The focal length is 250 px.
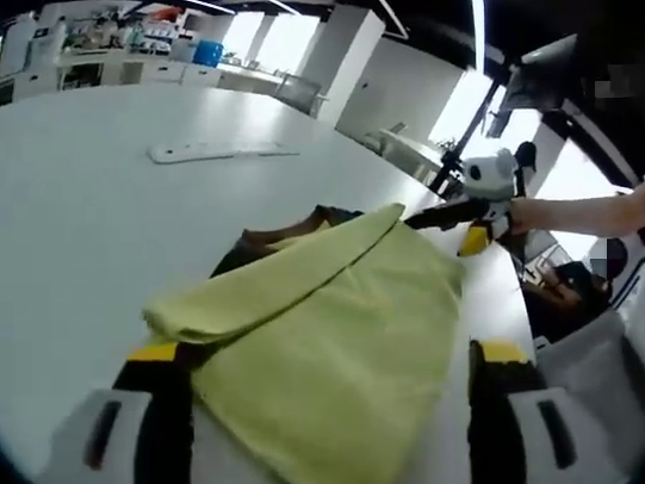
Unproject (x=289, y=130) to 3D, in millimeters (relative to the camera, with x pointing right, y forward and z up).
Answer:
(-87, 595, 285)

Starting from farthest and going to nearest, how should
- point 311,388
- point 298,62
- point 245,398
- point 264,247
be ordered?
point 298,62 > point 264,247 > point 311,388 > point 245,398

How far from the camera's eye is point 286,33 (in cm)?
424.0

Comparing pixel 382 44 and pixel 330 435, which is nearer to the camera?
pixel 330 435

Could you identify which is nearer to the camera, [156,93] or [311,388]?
[311,388]

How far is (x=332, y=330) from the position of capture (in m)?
0.18

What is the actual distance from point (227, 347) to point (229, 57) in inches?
236.92

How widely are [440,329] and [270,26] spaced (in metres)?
6.83

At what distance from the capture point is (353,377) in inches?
6.13

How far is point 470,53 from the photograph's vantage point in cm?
286.7

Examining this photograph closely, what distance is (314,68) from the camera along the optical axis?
365.4cm

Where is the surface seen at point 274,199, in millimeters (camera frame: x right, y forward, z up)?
(-59, 301, 52)

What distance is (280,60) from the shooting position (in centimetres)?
447.0

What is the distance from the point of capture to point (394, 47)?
150.37 inches

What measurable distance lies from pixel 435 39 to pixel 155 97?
496.3 centimetres

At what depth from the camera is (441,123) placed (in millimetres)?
3981

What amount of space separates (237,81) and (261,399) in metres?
3.00

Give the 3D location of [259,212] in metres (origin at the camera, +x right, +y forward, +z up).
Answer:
(-0.069, 0.266, 0.032)

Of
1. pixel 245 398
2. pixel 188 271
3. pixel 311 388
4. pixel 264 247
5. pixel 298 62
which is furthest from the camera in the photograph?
pixel 298 62

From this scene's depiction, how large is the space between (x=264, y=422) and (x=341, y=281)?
140 millimetres

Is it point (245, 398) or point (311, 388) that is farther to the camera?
point (311, 388)

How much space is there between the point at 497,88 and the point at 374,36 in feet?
13.50

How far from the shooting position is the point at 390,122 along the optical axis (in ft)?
14.49
